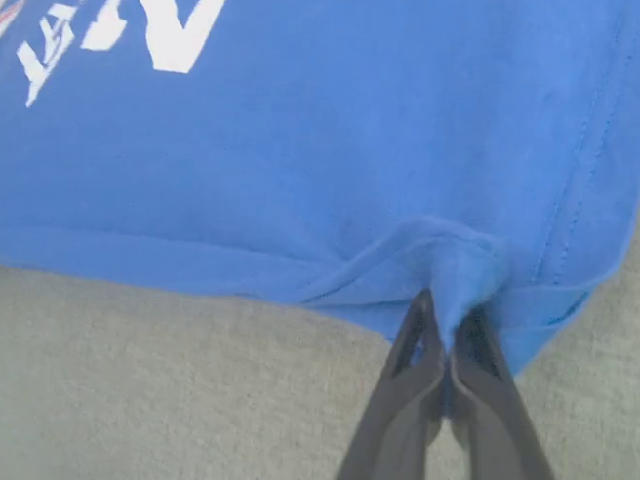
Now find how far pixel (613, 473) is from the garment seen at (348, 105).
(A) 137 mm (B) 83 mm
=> A
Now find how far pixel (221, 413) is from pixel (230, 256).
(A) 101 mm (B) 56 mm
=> B
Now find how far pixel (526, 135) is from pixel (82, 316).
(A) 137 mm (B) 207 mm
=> B
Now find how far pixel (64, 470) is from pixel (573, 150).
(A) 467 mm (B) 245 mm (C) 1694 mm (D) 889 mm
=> B
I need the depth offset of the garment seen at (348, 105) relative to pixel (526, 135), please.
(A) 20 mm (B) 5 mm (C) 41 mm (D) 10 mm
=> C
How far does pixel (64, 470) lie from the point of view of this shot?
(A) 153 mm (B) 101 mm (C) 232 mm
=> C
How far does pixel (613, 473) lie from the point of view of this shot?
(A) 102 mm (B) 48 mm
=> A
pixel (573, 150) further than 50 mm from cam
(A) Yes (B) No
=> A
